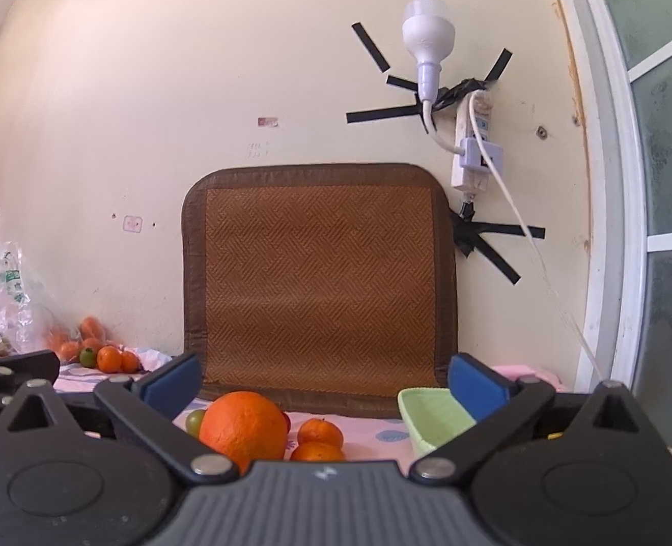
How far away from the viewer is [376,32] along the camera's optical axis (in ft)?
1.75

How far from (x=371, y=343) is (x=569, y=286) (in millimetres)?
346

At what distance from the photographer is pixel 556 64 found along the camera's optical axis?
1.791 ft

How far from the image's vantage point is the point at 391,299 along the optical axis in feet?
1.65

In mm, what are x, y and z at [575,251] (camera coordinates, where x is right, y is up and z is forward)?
(397, 35, 540)

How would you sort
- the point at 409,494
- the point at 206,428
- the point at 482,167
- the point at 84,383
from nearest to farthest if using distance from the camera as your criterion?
the point at 409,494 < the point at 206,428 < the point at 84,383 < the point at 482,167

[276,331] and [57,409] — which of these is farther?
[276,331]

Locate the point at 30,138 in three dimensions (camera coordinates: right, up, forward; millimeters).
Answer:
(-573, 253, 509)

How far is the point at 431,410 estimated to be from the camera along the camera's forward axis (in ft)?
1.13

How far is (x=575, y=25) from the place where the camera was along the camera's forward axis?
1.681ft

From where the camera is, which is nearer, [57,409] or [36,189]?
[57,409]

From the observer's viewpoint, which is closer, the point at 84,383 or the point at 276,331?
the point at 84,383

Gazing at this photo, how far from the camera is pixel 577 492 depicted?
44 mm

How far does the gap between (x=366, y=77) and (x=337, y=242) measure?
10.53 inches

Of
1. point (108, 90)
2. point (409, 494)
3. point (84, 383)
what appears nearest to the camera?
point (409, 494)

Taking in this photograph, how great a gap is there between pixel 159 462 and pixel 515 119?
0.65 m

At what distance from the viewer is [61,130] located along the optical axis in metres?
0.51

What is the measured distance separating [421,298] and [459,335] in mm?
90

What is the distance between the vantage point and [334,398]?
443 millimetres

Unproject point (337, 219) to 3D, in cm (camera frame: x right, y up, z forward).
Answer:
(0.2, 7.3, 50.8)

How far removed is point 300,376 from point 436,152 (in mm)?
377

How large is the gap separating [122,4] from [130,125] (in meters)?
0.30

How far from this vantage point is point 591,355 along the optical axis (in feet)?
1.25
